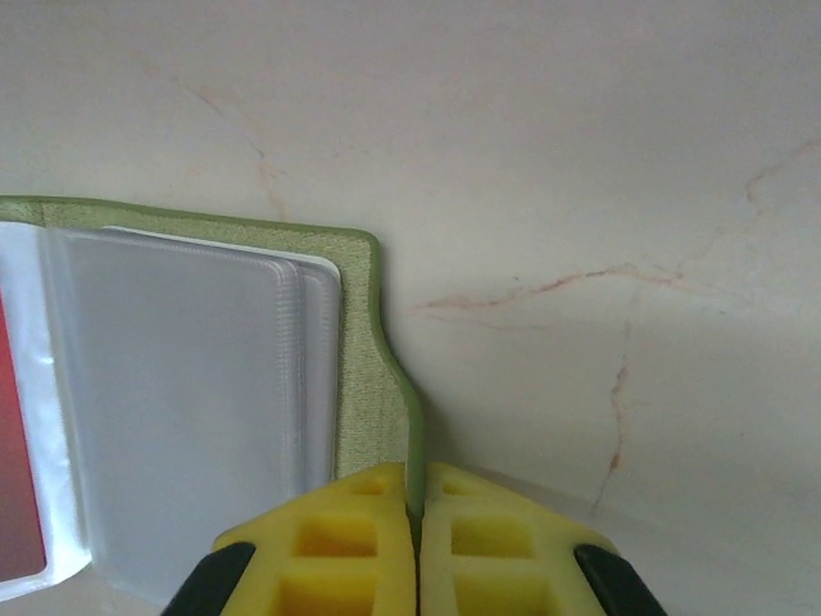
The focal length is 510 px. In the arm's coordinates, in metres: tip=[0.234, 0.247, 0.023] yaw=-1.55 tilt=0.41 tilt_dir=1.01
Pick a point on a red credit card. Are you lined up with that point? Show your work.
Red credit card: pixel (21, 538)
Spot straight below the gripper: (433, 459)
Offset right in the picture ≈ -0.113 m
Offset up in the picture ≈ -0.040 m
Picture right, in the arm's axes = (cos(yaw), sin(yaw)) = (cos(-1.55), sin(-1.55)) = (0.021, -1.000)
Picture up, in the arm's axes = (-sin(yaw), cos(yaw)) = (1.000, 0.021)
Move = offset right * picture right + offset up * picture up = -0.113 * (0.021, -1.000) + (-0.040) * (1.000, 0.021) = (-0.042, 0.112) m
New position = tip + move = (0.234, 0.247) + (-0.042, 0.112) = (0.192, 0.359) m
Distance to move = sqrt((-0.042)^2 + 0.112^2) = 0.120 m
Lined up (within 0.02 m)? 0.120 >= 0.02, so no
